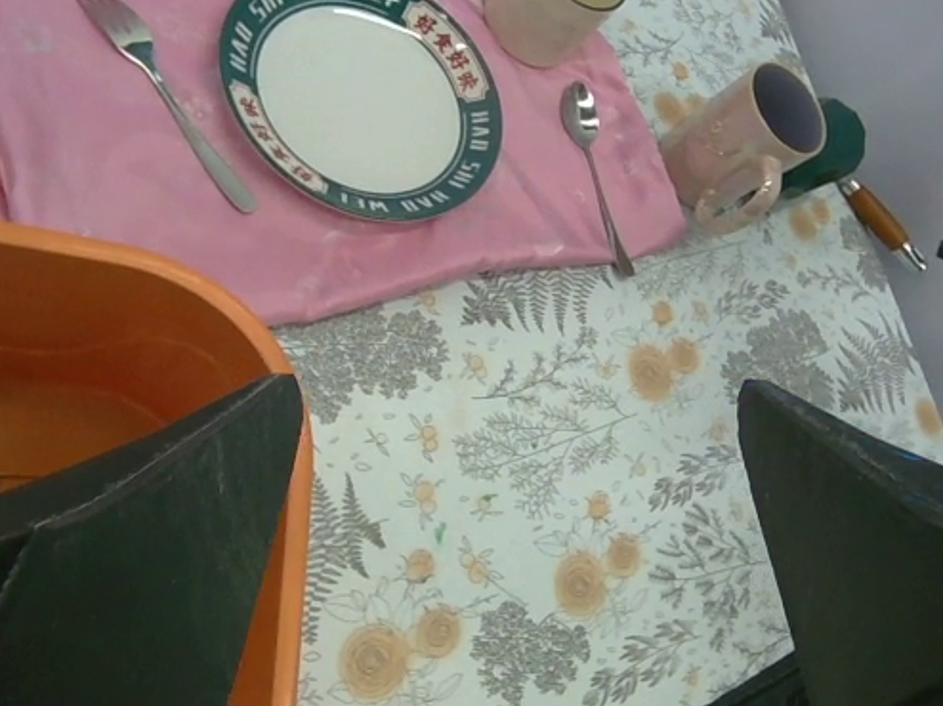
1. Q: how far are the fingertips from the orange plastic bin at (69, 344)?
From the fingertips, the distance to the orange plastic bin comes to 25.7 cm.
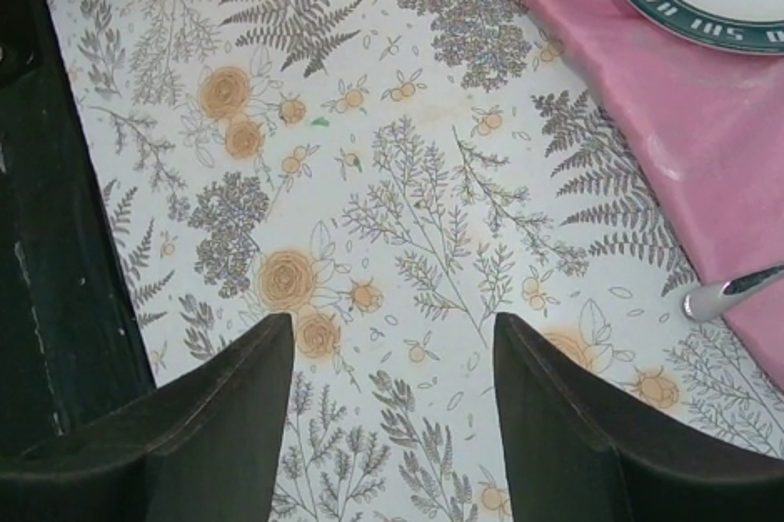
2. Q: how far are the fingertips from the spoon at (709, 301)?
From the fingertips, the distance to the spoon at (709, 301) comes to 25.6 cm.
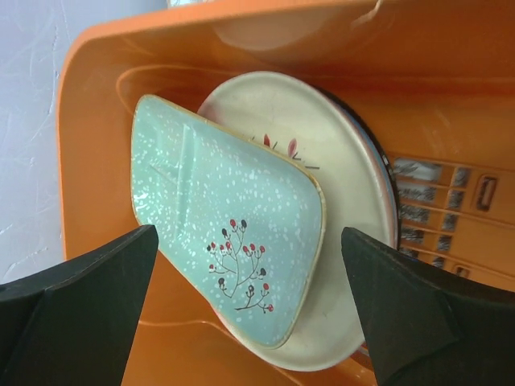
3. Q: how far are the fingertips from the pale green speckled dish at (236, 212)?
From the fingertips, the distance to the pale green speckled dish comes to 7.5 cm.
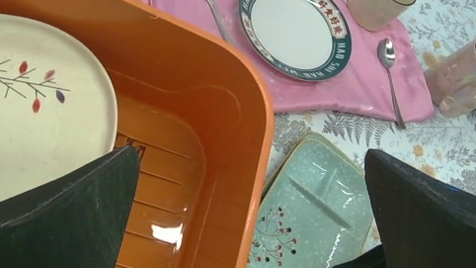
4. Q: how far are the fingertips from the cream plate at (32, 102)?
From the fingertips, the distance to the cream plate at (32, 102) comes to 26.4 cm.
